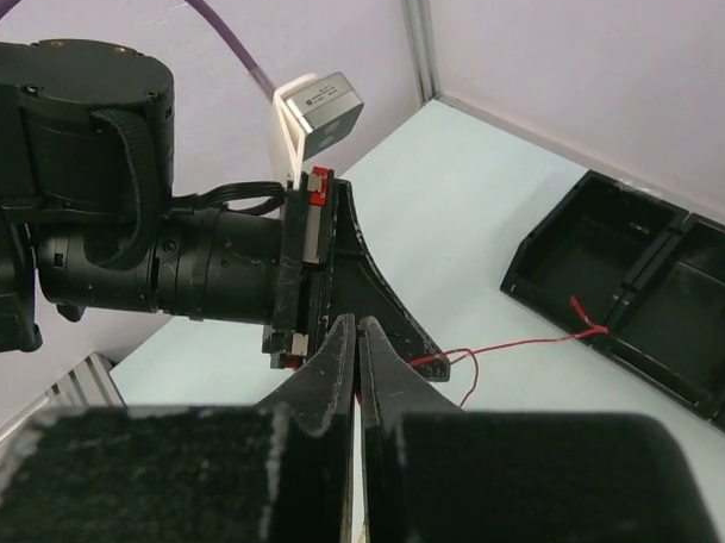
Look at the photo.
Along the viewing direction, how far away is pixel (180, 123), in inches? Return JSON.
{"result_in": 23.7}
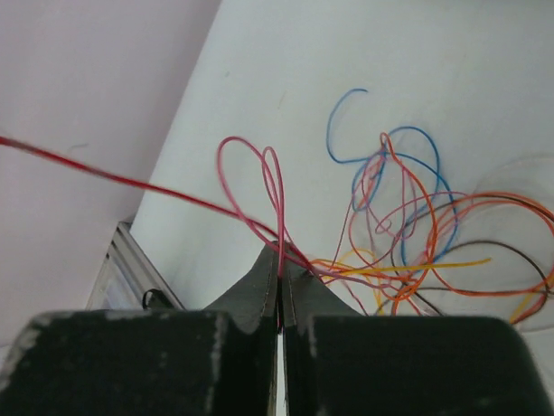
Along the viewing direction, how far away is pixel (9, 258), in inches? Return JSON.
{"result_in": 23.2}
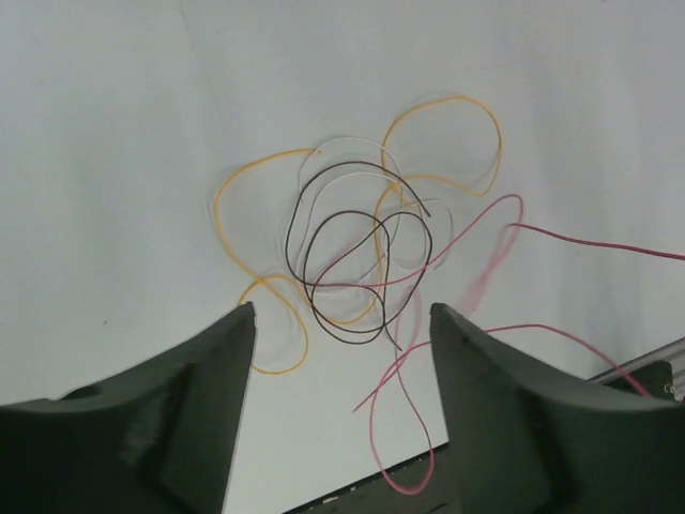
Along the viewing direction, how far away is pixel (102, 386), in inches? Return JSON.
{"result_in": 3.1}
